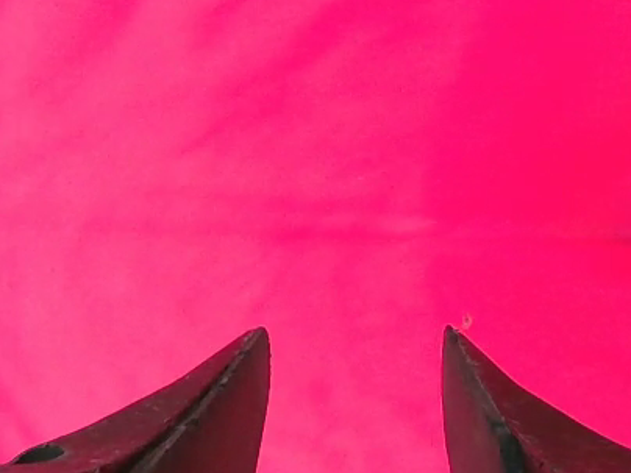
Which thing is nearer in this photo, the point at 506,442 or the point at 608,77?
the point at 506,442

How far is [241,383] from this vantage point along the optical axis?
0.120 m

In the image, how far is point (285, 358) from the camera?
0.255m

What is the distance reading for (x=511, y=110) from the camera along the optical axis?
0.613 ft

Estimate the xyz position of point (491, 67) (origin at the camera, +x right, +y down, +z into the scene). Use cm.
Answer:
(5.4, -5.2, 18.6)

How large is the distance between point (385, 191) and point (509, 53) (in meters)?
0.060

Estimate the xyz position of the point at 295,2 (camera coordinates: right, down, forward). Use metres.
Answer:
(-0.006, -0.077, 0.206)

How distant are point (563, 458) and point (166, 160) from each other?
21.3 cm

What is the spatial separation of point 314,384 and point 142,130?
12.4 centimetres

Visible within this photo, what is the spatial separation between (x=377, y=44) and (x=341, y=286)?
0.287 ft

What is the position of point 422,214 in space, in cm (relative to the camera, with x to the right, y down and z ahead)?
(3.7, -0.7, 20.9)

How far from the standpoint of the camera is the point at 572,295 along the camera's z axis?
19.2 centimetres

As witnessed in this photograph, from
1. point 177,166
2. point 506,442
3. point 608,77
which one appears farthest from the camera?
point 177,166

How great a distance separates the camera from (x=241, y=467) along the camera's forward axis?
12.0 cm

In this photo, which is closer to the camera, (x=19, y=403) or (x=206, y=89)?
(x=206, y=89)

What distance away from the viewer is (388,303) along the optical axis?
0.225m

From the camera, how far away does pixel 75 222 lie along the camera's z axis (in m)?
0.289

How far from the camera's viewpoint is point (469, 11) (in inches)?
7.28

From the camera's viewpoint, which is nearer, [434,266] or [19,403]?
[434,266]

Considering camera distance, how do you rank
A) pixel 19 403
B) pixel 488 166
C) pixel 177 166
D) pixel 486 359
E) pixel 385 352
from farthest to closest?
1. pixel 19 403
2. pixel 177 166
3. pixel 385 352
4. pixel 488 166
5. pixel 486 359

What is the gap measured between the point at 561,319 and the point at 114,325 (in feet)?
0.666

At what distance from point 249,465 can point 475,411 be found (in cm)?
5.6

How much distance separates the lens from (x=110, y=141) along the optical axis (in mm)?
266
